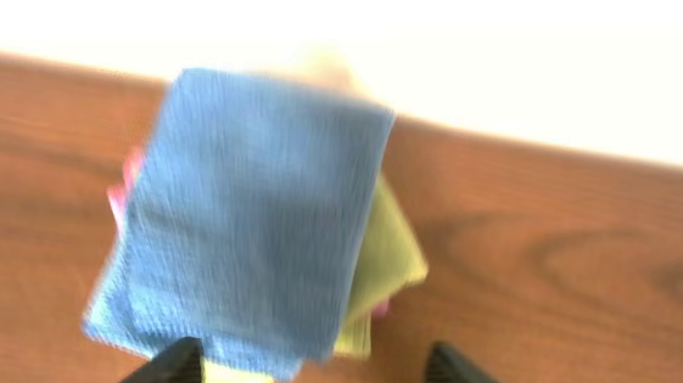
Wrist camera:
1. How much jaw opening does the folded blue cloth located at (253,219) require? Give it in inches. Return JSON.
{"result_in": 4.5}
2. How much distance lies between the yellow cloth located at (387,262) and the folded blue cloth located at (253,219), point to point? Give it in inches. Return JSON.
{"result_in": 3.1}
3. So how far away from us is the folded blue cloth located at (253,219) in this picture? Give it in inches. Return JSON.
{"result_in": 7.9}
4. What's the z-distance of the yellow cloth located at (387,262) from the camera? Give it in inches. Return JSON.
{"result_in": 8.7}
